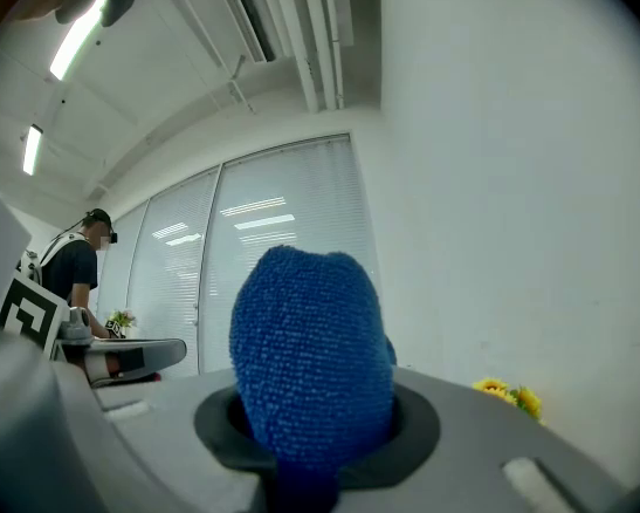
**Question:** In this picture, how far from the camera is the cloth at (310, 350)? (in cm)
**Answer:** 5.1

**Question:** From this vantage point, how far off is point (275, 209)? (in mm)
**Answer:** 1052

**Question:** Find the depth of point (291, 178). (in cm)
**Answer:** 111.0

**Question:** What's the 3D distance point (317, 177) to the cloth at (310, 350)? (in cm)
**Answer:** 115.6

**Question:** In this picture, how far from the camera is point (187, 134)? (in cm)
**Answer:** 164.4

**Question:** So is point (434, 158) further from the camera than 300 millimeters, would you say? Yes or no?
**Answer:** yes

